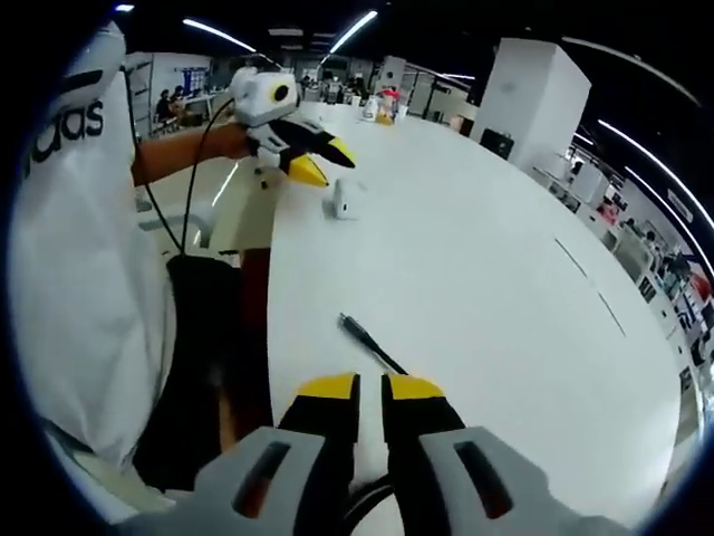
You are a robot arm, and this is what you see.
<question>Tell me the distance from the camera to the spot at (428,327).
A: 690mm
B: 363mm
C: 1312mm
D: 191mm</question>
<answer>D</answer>
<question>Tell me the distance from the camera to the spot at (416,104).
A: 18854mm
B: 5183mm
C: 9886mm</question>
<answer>B</answer>
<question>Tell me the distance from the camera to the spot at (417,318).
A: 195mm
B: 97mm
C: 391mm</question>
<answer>A</answer>
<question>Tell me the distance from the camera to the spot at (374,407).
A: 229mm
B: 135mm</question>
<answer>B</answer>
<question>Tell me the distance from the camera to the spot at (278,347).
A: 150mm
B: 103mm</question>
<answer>A</answer>
